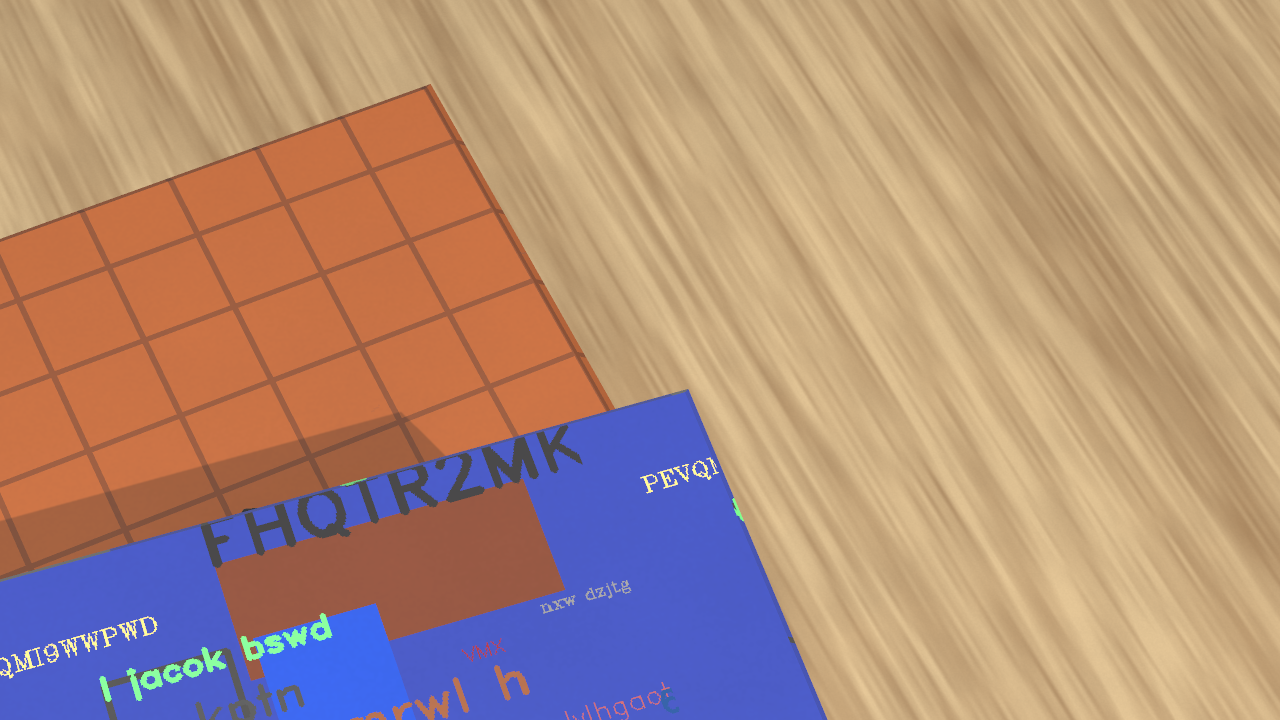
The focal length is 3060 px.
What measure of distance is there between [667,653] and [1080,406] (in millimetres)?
908

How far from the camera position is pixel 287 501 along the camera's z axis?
386 mm

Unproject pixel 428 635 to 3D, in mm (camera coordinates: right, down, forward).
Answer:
(-26, 34, 377)

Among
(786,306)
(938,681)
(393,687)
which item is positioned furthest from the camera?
(786,306)

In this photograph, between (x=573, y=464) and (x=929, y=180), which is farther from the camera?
(x=929, y=180)

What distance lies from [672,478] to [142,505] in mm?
118

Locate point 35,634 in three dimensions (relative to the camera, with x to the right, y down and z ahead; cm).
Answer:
(-7.4, 3.4, 37.4)

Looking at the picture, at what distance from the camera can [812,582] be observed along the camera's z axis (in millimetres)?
1217

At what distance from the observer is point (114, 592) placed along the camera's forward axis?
37.8 centimetres

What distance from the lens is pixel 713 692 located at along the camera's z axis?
37.5cm

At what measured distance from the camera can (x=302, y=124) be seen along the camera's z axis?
1323 millimetres

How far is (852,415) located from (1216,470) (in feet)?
0.494

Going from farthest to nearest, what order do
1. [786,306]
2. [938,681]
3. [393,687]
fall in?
1. [786,306]
2. [938,681]
3. [393,687]

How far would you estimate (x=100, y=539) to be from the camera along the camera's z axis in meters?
0.472

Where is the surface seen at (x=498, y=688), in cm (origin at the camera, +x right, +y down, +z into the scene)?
(-1.7, 4.0, 37.4)

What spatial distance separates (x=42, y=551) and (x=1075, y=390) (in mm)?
846

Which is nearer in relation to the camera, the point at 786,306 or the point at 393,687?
the point at 393,687

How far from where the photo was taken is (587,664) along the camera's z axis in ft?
1.233

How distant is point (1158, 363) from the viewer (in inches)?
50.42

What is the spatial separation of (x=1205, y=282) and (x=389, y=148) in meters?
0.839

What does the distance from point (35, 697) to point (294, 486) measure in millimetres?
113

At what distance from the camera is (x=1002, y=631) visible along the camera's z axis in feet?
3.969
